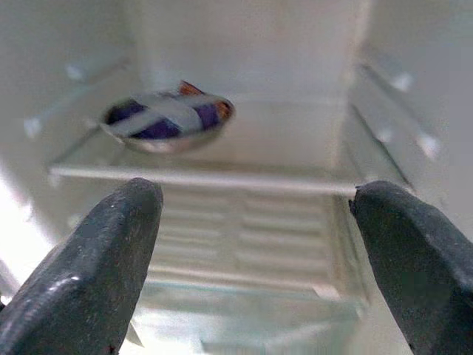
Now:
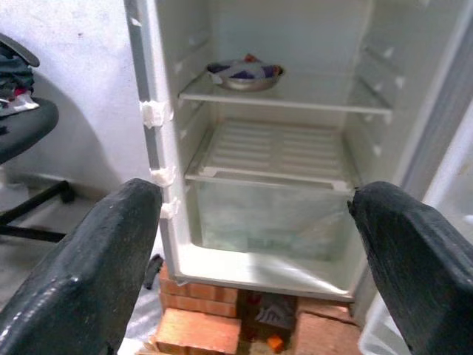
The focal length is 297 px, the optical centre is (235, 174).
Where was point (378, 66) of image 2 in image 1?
[384, 100]
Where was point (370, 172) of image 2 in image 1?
hidden
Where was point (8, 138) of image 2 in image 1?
out of view
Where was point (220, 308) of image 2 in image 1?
out of view
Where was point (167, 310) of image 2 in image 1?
out of view
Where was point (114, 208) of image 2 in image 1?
on the gripper
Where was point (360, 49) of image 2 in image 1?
[356, 65]
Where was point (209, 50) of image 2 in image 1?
[132, 74]
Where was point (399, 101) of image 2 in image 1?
[426, 181]
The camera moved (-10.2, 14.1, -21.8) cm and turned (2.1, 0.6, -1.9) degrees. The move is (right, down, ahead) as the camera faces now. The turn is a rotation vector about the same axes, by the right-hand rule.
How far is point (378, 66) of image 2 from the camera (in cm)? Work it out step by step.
In image 1: (384, 100)
Lens distortion: small
Corrected for the turn = (384, 100) rotated by (-2.1, -0.6, 1.9) degrees = (381, 117)
Parallax in y = 117 − 66 = 51 px
Pixels from centre = 117 − 174 = -57 px
Depth = (focal length × move down − pixels from centre × move ahead) / parallax = (297 × 14.1 − (-57) × (-21.8)) / 51 = (4187.7 − 1242.6) / 51 = 2945.1 / 51 = 57.7 cm
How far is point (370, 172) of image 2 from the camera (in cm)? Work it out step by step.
In image 1: hidden, so can't triangulate
Depth ≈ 56.9 cm
